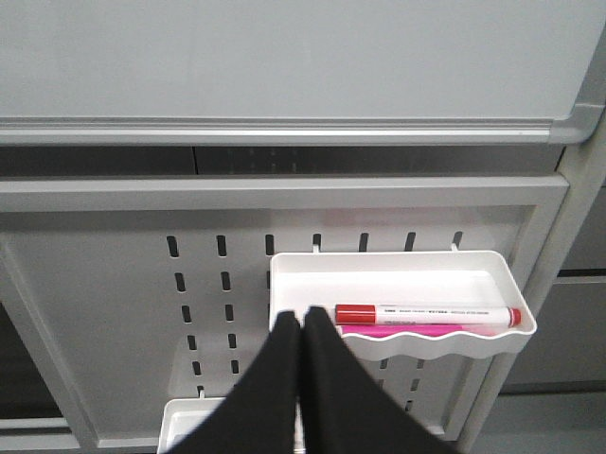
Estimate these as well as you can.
Work out how far the spot at pixel (240, 54) is from the camera's viewpoint. Tell me briefly.
11.1 inches, roughly.
What's the camera's distance to the spot at pixel (139, 180)? Tell me briefly.
Depth: 13.2 inches.
Estimate the distance between the camera and the spot at pixel (7, 108). Tell me briefly.
Depth: 11.6 inches.
How far is the spot at pixel (473, 184) from me, looking through this camera? Tell me briefly.
13.8 inches or so.
Quick one: the spot at pixel (78, 295) or the spot at pixel (342, 178), which is farther out from the camera? Tell me briefly.
The spot at pixel (78, 295), by depth.
How far does the spot at pixel (457, 130) lie from the point of view of this shot? Answer in a sentence.
Its depth is about 12.6 inches.
How far apart are the spot at pixel (240, 54) and the spot at pixel (78, 295) in real space, point to point? Tell me briefly.
~10.2 inches
